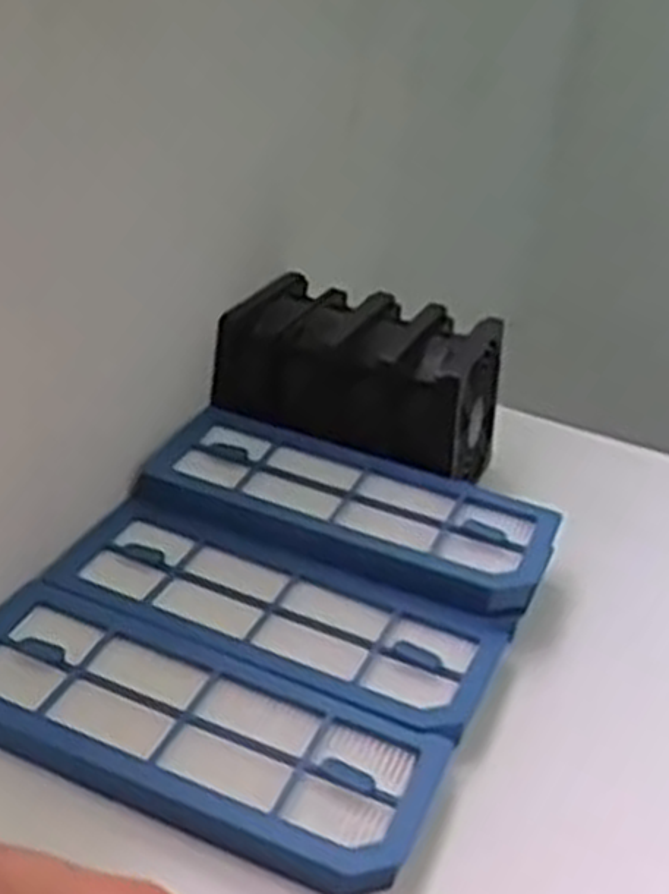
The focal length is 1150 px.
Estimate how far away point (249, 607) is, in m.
0.55
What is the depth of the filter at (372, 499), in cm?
62.0
